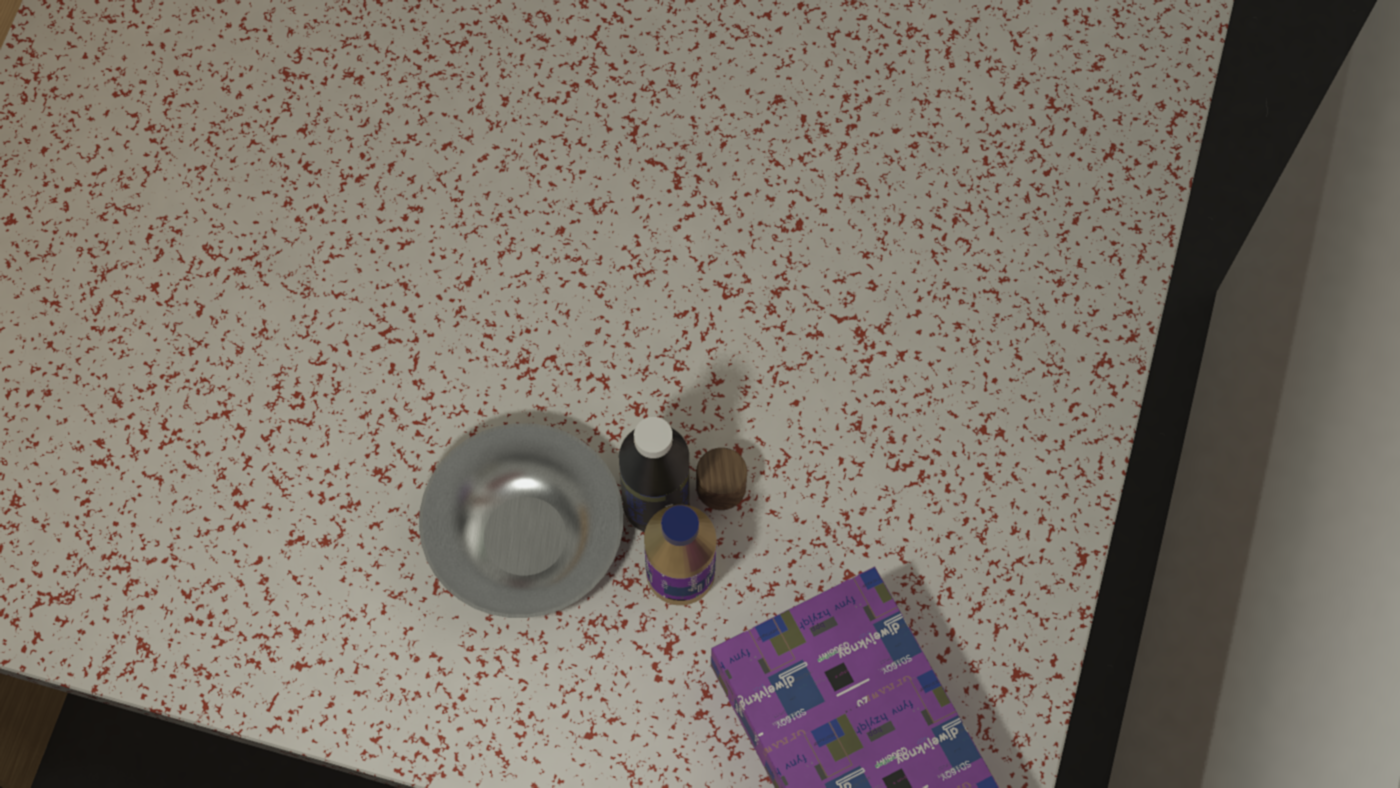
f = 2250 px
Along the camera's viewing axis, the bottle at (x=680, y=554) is 1.8 meters out.
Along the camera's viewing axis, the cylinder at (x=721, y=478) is 1.9 meters out.
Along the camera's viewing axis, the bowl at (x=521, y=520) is 1.9 meters out.
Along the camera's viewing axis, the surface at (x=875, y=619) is 1.8 meters out.
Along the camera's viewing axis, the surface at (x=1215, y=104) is 3.0 meters out.
